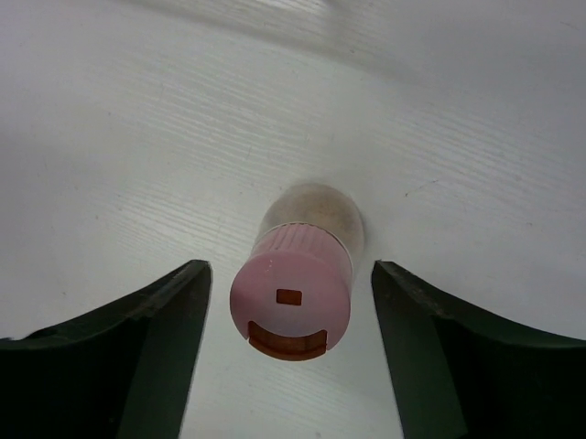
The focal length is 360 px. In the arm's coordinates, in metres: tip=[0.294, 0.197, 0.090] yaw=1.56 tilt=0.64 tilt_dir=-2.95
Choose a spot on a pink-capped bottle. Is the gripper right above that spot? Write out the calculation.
Pink-capped bottle: at (289, 294)
Spot straight below the gripper: (289, 268)
Offset right in the picture ≈ 0.002 m
Offset up in the picture ≈ -0.003 m
Picture right, in the arm's axes = (cos(yaw), sin(yaw)) = (cos(1.56), sin(1.56)) = (0.011, 1.000)
Picture up, in the arm's axes = (-sin(yaw), cos(yaw)) = (-1.000, 0.011)
Move = offset right × picture right + offset up × picture up = 0.002 × (0.011, 1.000) + (-0.003) × (-1.000, 0.011) = (0.003, 0.002) m
New position = tip + move = (0.294, 0.197) + (0.003, 0.002) = (0.297, 0.199) m
Distance to move = √(0.003² + 0.002²) = 0.004 m
Lined up (within 0.02 m)? 0.004 < 0.02, so yes
